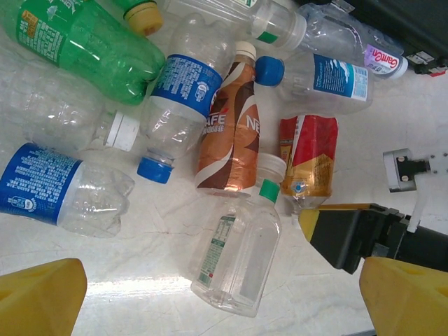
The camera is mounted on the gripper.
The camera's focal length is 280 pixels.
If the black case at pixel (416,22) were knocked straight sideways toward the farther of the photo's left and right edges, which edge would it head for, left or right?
left
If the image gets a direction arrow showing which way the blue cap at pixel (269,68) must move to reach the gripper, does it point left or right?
left
